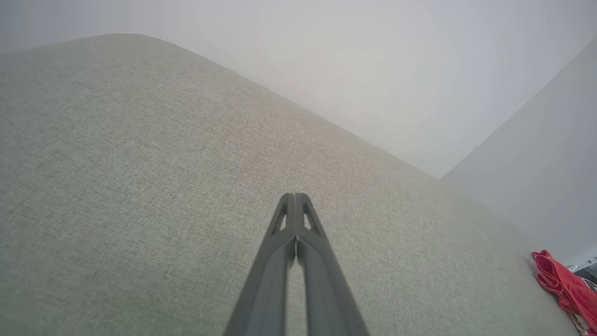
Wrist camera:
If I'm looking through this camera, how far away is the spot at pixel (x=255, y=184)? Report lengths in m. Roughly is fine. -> Roughly 0.25m.
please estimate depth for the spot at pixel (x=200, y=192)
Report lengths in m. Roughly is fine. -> Roughly 0.21m.
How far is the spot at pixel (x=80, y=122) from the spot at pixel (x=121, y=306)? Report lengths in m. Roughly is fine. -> Roughly 0.18m.
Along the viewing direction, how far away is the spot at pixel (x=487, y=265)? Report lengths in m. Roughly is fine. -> Roughly 0.34m.
